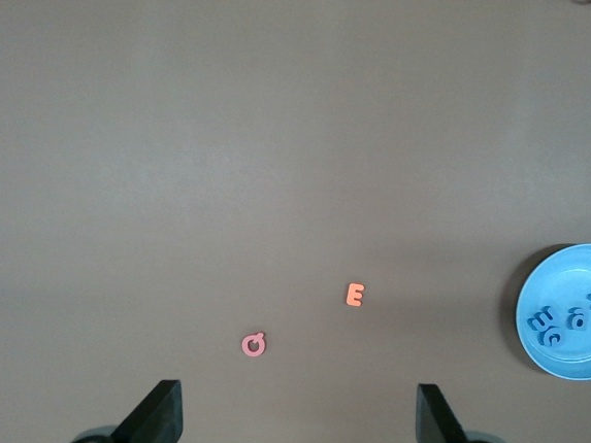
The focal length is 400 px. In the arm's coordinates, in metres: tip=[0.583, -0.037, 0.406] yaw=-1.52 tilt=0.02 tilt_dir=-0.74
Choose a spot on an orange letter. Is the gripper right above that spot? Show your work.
Orange letter: pixel (355, 296)
Spot straight below the gripper: (314, 273)
Offset right in the image ≈ 0.057 m
Offset up in the image ≈ -0.033 m
Image right, in the arm's axes = (cos(yaw), sin(yaw)) = (cos(-1.52), sin(-1.52)) = (0.051, -0.999)
Image up, in the arm's axes = (-sin(yaw), cos(yaw)) = (0.999, 0.051)
Move = offset right · image right + offset up · image up = 0.057 · (0.051, -0.999) + (-0.033) · (0.999, 0.051) = (-0.030, -0.059) m
Target = tip + move = (0.583, -0.037) + (-0.030, -0.059) = (0.553, -0.096) m
Length of the move = √((-0.030)² + (-0.059)²) = 0.066 m
Lined up (within 0.02 m)? 0.066 ≥ 0.02, so no
